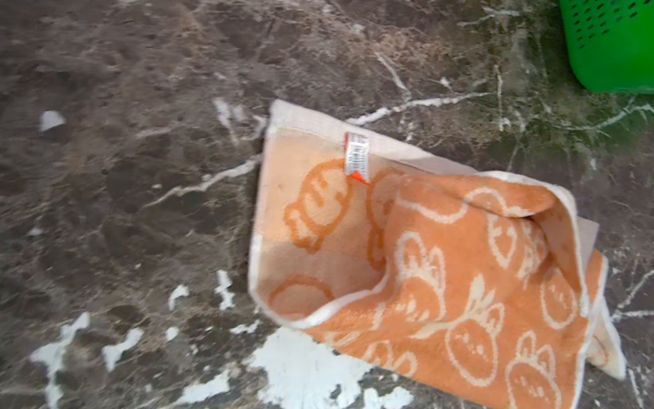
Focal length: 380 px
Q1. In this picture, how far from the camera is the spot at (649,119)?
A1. roughly 43.8 centimeters

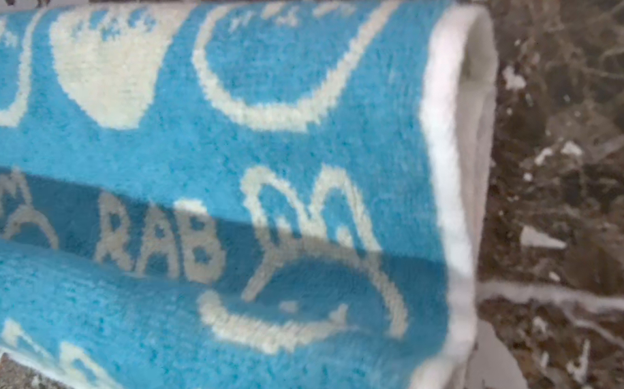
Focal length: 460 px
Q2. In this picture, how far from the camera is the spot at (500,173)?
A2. roughly 10.1 centimeters

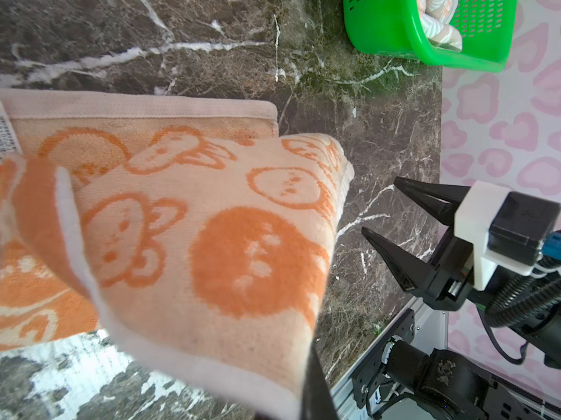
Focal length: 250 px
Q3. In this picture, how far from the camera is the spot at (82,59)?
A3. roughly 16.1 centimeters

